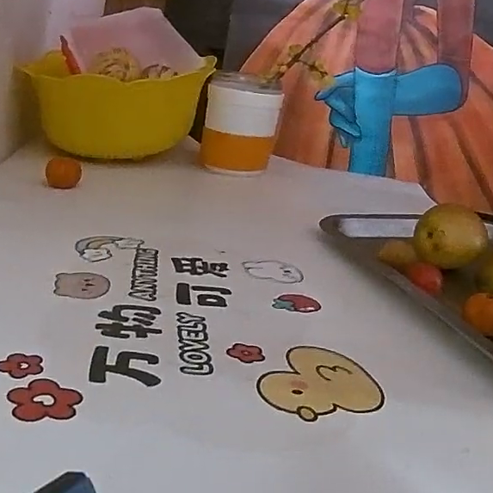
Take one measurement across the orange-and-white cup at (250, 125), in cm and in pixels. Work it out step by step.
Physical span ≈ 7.6 cm
Edges: (206, 119), (276, 129)
Span in the image = √((276 − 206)² + (129 − 119)²) = 71 px
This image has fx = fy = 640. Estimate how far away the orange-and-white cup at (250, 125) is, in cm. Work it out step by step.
Distance from the camera = focal length × physical span ÷ span in the image = 640 × 7.6 ÷ 71 = 68.5 cm
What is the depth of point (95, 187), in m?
0.537
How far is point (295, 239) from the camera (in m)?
0.494
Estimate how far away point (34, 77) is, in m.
0.562
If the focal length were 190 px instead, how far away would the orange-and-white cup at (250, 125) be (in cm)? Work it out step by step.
Distance from the camera = focal length × physical span ÷ span in the image = 190 × 7.6 ÷ 71 = 20.3 cm
